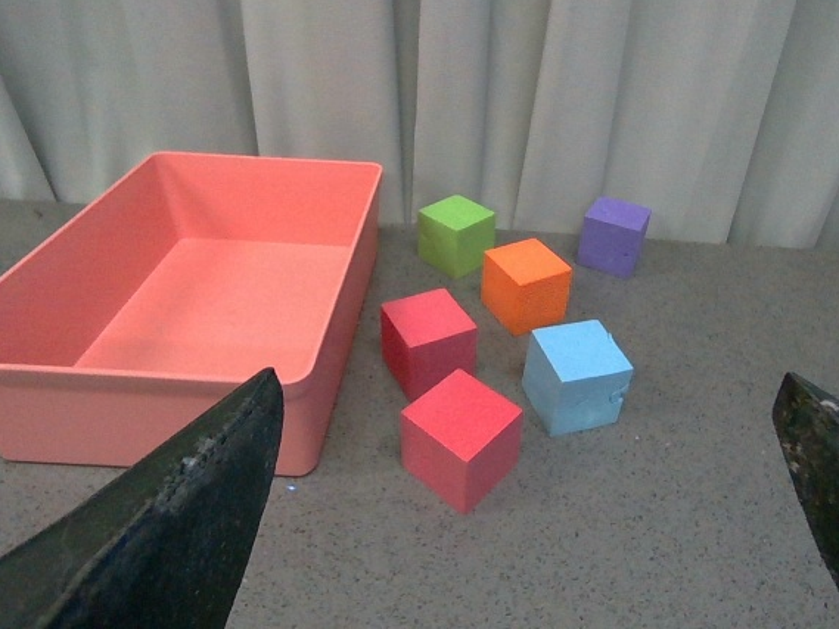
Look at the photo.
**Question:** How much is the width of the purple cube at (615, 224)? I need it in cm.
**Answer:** Approximately 6.6 centimeters

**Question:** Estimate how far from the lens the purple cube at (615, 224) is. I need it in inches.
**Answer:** Approximately 24.7 inches

